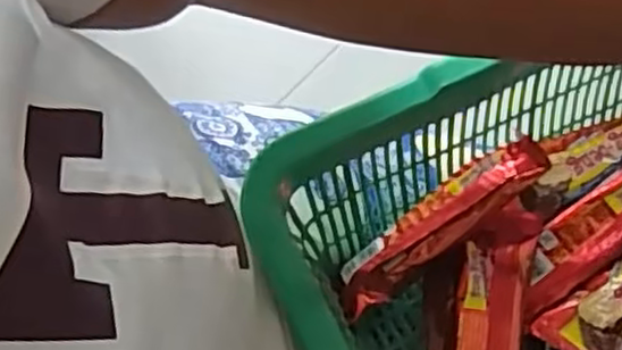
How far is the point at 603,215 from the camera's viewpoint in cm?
44.6

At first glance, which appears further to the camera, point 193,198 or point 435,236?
point 435,236

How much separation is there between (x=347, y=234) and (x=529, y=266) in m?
0.104

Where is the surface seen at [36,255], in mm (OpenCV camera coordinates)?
(-58, 17, 175)

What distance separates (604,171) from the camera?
1.503 feet

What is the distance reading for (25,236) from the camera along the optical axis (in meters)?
0.172

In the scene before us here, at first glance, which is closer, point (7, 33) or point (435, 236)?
point (7, 33)

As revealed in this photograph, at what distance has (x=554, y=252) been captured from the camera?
443 mm

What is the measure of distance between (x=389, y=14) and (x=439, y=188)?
0.561 feet

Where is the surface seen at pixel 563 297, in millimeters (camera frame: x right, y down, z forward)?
(138, 66, 427)

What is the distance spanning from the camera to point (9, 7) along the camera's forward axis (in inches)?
7.08

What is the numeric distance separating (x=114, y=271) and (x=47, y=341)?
0.095 ft

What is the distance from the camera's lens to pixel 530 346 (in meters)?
0.437

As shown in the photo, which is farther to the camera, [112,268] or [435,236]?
[435,236]

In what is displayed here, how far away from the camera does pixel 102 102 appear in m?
0.218

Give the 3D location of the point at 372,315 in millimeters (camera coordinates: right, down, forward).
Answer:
(36, 82, 467)

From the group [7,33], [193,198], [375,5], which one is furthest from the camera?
[375,5]

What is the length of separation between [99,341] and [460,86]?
258mm

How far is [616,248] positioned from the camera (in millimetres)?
435

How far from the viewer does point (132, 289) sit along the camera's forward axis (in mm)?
202

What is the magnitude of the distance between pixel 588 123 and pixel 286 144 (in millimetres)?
204

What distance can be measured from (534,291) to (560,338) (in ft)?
0.110

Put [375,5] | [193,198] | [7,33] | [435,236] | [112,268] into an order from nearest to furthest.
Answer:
[7,33], [112,268], [193,198], [375,5], [435,236]
